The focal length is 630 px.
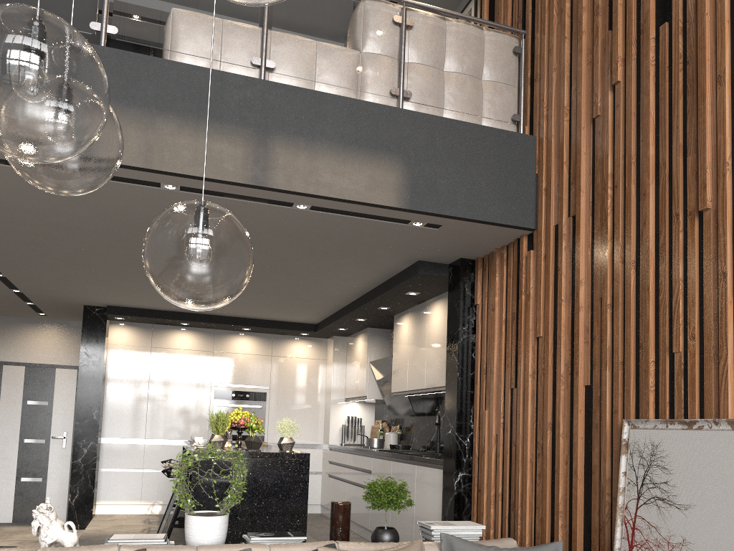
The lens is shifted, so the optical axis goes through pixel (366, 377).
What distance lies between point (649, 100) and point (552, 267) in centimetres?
102

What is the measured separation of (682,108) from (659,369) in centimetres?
119

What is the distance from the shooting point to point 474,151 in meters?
3.82

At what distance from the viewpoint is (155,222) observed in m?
1.31

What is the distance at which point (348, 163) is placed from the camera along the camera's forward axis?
3564 millimetres

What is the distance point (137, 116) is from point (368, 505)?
4253 mm

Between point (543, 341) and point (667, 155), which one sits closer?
point (667, 155)

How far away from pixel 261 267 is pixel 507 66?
2.37m

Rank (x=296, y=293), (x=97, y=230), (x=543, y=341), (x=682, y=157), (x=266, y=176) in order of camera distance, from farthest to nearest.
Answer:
(x=296, y=293), (x=97, y=230), (x=543, y=341), (x=266, y=176), (x=682, y=157)

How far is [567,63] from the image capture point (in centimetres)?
371

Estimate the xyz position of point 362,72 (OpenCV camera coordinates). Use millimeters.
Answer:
(-28, -1803, 3714)

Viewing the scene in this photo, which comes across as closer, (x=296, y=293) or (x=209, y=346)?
(x=296, y=293)

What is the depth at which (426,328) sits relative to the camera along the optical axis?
567cm

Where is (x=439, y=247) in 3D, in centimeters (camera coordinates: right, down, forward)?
(50, -91, 439)

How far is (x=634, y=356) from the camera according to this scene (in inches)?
120

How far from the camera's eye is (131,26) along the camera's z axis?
3.32 meters

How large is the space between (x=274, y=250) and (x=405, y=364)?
1.99 m

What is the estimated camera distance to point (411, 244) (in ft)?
14.3

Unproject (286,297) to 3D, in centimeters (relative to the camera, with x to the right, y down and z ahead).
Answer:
(-81, -81, 630)

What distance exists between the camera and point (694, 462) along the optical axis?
8.55ft

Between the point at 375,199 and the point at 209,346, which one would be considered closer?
the point at 375,199

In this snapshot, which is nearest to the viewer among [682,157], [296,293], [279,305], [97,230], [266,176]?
[682,157]

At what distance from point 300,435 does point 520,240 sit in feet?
15.8
